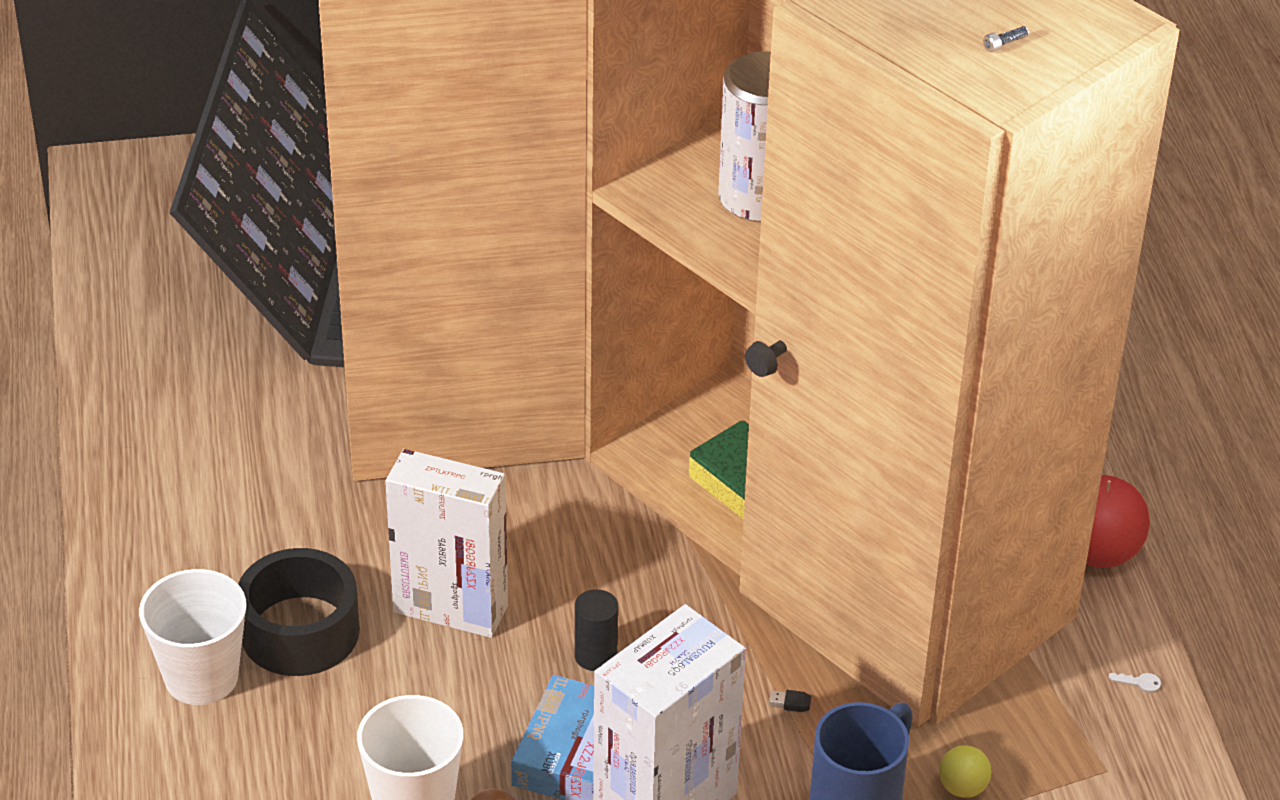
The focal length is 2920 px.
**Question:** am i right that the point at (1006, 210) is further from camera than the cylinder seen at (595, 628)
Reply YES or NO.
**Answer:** NO.

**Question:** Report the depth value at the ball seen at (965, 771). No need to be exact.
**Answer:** Around 223 centimeters.

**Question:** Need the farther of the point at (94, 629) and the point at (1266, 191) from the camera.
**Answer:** The point at (1266, 191).

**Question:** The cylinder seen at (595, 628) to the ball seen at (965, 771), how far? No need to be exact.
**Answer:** Around 31 centimeters.

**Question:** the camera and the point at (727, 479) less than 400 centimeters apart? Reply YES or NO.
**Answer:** YES.

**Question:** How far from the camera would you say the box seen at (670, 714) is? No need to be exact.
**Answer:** Around 210 centimeters.

